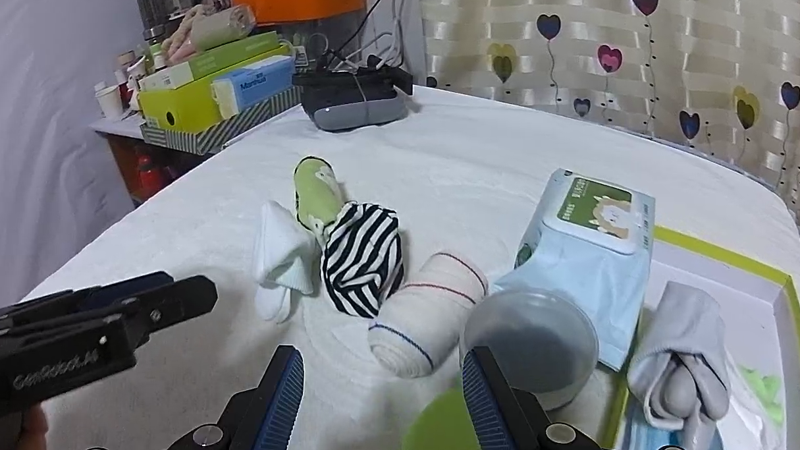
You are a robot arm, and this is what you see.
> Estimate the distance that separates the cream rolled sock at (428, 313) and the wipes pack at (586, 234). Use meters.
Just about 0.105 m.
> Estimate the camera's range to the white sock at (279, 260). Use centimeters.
26.3 cm from the camera.
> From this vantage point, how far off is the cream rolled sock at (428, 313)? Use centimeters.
It's 22.1 cm away.
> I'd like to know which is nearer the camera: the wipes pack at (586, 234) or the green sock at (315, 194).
The wipes pack is closest.
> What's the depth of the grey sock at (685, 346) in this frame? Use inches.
It's 5.6 in away.
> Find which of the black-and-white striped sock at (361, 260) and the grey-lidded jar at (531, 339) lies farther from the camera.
Farther: the black-and-white striped sock
